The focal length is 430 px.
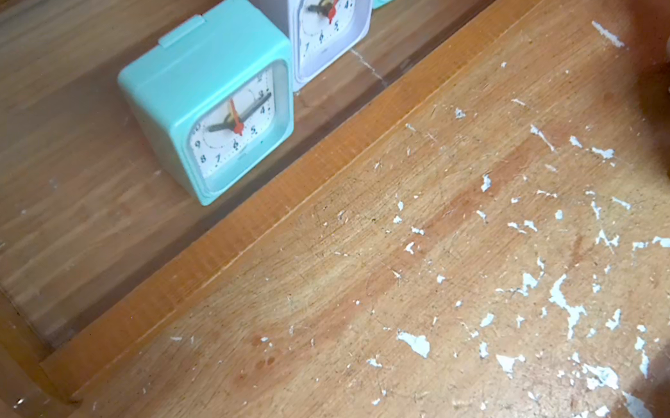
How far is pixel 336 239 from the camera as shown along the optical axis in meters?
0.23

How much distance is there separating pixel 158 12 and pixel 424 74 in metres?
0.15

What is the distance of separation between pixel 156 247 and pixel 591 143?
0.889ft

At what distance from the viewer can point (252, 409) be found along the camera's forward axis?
19.9cm

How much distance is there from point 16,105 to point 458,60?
0.23 metres

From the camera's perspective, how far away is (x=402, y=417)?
209mm

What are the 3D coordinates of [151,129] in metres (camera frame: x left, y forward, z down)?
(0.070, 0.171, -0.028)

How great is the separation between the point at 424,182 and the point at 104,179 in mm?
172

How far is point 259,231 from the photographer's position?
0.20 m

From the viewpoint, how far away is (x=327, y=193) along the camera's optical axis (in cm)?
24.2

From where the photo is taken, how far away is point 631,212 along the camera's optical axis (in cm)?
27.3

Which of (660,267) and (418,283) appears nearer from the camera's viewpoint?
(418,283)

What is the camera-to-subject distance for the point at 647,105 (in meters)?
0.30

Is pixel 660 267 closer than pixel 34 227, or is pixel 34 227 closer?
pixel 34 227

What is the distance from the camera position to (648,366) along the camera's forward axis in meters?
0.24

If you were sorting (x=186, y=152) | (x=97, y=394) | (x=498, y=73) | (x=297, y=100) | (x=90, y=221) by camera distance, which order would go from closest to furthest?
1. (x=186, y=152)
2. (x=97, y=394)
3. (x=90, y=221)
4. (x=297, y=100)
5. (x=498, y=73)

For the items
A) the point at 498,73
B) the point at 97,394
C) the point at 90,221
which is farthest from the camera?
the point at 498,73

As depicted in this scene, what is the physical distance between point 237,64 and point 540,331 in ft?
0.67

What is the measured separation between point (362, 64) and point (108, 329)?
0.19m

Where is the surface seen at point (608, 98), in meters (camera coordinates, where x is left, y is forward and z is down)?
(-0.186, 0.299, -0.068)

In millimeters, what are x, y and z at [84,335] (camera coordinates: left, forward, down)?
(104, 177, 50)

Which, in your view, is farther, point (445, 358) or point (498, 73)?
point (498, 73)

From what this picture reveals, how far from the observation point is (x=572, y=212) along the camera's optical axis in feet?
0.87
